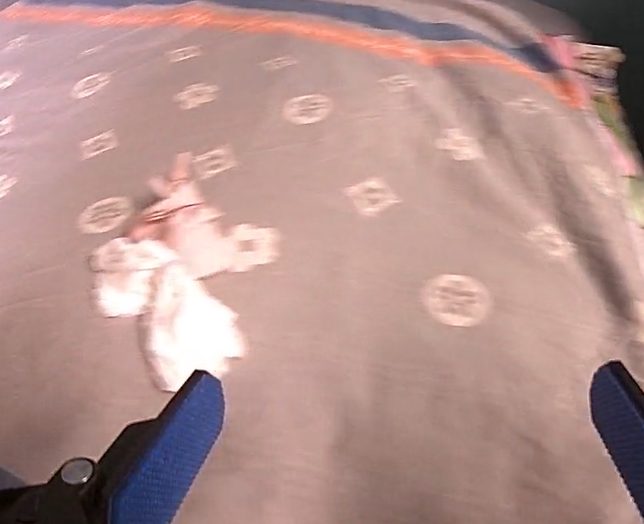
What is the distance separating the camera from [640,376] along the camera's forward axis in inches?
10.62

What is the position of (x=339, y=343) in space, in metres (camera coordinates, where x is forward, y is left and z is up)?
(0.300, -0.011, -0.052)

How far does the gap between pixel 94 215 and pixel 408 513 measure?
32.9 cm

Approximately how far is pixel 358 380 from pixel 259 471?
0.084 meters

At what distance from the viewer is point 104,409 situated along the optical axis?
0.251 meters

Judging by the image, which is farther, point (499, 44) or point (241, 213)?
point (499, 44)

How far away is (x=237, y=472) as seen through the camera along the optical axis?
9.19 inches

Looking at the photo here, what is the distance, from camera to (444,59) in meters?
0.584

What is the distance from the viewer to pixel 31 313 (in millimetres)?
294

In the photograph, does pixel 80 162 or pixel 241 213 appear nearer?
pixel 241 213

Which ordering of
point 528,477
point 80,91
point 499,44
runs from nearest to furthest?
1. point 528,477
2. point 80,91
3. point 499,44

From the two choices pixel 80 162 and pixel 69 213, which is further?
pixel 80 162

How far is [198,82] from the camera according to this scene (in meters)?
0.507

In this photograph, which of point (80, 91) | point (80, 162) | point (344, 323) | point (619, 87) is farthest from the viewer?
point (619, 87)

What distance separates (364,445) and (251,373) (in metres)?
0.080

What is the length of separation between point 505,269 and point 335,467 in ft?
0.676

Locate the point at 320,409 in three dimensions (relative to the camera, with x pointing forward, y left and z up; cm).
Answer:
(26.6, 0.3, -8.6)

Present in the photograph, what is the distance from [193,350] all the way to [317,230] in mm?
147

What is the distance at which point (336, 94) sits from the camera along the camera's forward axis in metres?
0.488

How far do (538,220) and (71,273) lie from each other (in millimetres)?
392

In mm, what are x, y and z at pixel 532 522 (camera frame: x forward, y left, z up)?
(211, -108, -146)

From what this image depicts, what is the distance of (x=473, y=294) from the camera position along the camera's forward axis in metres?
0.333

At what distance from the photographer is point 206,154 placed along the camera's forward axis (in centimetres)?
43.0
